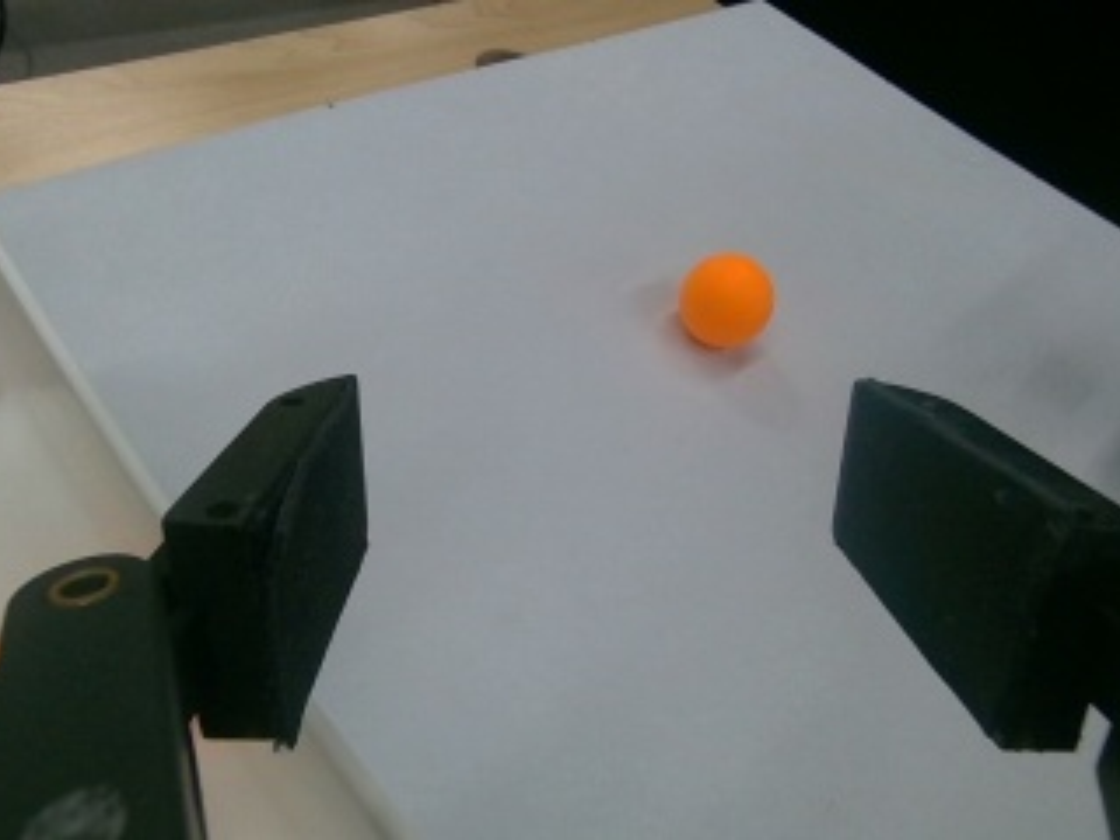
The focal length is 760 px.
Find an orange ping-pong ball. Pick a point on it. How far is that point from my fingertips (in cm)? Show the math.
Where the fingertips would meet: pixel (592, 433), depth ≈ 11.2 cm
Orange ping-pong ball: pixel (729, 292), depth ≈ 31.7 cm
Forward = object depth − fingertip depth = 31.7 − 11.2 = 20.5 cm
Right of the fingertips ≈ 7.5 cm
Down from the fingertips ≈ -5.5 cm
Straight-line distance = √(forward² + right² + down²) = √(20.5² + 7.5² + (-5.5)²) = 22.5 cm
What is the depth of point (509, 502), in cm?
27.0
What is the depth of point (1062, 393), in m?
0.379
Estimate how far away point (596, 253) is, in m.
0.363
